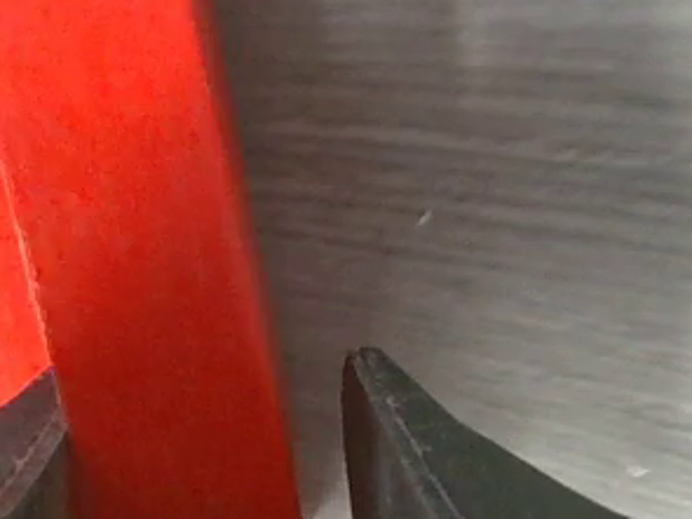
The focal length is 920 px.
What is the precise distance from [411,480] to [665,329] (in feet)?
0.219

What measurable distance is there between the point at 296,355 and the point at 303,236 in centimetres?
2.4

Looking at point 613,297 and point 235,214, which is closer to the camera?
point 235,214

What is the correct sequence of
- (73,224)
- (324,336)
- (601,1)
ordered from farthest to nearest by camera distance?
1. (324,336)
2. (601,1)
3. (73,224)

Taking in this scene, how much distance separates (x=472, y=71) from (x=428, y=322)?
0.044m

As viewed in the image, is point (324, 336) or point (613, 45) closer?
point (613, 45)

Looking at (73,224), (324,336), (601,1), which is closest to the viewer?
(73,224)

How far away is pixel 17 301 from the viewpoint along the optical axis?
15.5 cm

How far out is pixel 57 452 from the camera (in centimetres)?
10.0

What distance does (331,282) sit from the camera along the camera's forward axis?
0.566ft

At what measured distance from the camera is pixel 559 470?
0.524 feet

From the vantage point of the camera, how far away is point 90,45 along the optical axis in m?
0.088

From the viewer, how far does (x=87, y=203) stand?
92 millimetres

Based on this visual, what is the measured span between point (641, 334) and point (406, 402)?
50 millimetres

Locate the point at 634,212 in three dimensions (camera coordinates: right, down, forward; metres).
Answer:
(0.043, -0.007, 0.143)

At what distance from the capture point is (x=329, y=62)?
0.161m

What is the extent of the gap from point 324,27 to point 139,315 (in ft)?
0.265

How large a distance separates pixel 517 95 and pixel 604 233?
0.083 feet

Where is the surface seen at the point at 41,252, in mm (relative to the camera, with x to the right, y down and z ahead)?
(-31, -1, 92)

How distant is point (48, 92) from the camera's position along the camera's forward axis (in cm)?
8.8

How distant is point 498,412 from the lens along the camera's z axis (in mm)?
162

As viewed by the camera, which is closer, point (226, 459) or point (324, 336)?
point (226, 459)

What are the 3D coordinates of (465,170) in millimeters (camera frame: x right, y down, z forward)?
(19, -15, 154)
